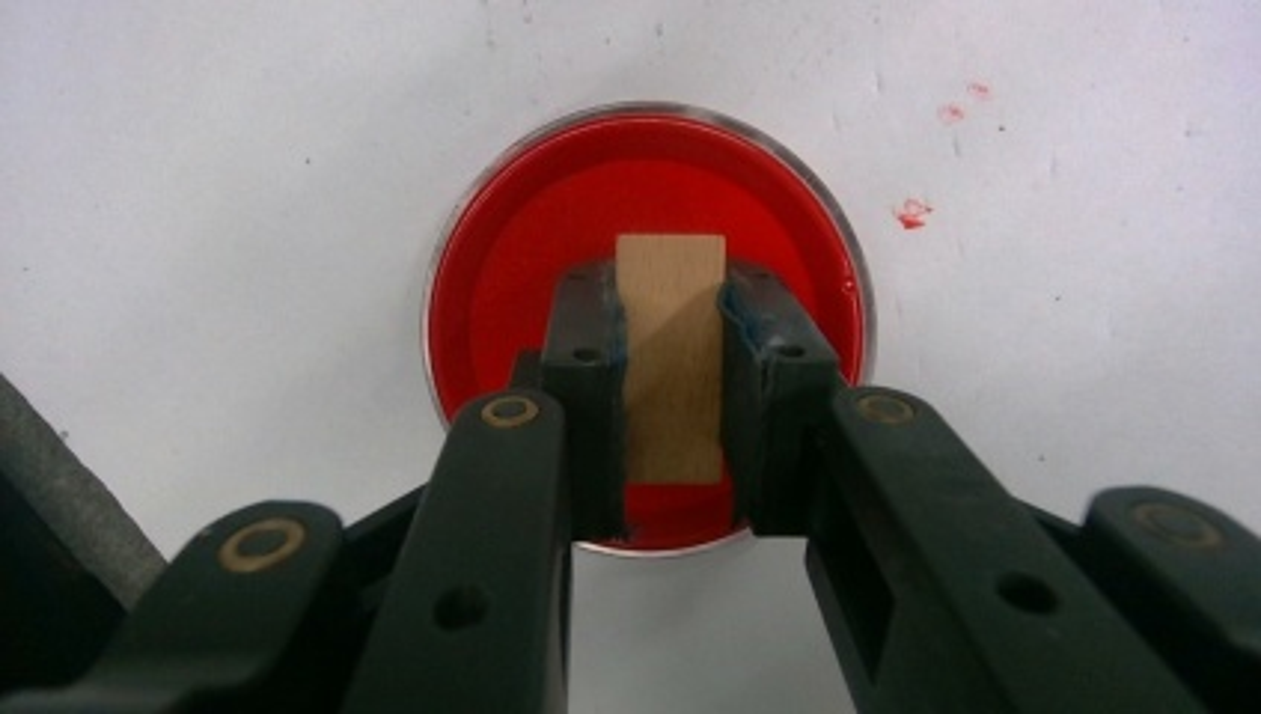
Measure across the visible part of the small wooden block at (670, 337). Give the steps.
Actual size ~ 3.8 cm
Edge pixels: (670, 236), (670, 480)
Size in pixels = 480 - 236 = 244 px
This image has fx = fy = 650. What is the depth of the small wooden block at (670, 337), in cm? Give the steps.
Distance = focal length * actual size / size in pixels = 650 * 3.8 / 244 = 10.1 cm
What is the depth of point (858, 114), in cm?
11.5
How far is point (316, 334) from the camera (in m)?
0.134
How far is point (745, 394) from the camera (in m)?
0.087
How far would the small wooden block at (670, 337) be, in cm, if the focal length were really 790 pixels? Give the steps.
Distance = focal length * actual size / size in pixels = 790 * 3.8 / 244 = 12.3 cm
